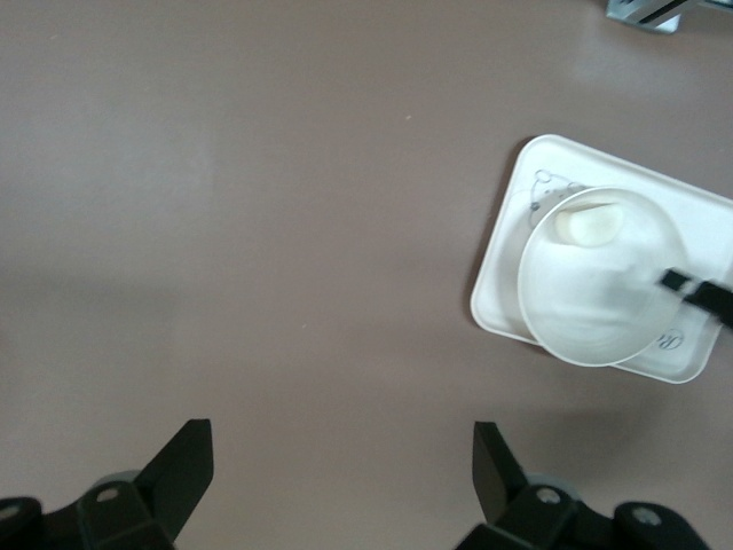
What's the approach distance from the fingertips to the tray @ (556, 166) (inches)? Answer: 13.0 inches from the fingertips.
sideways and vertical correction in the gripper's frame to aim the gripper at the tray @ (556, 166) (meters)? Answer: Shift 0.212 meters right and 0.157 meters up.
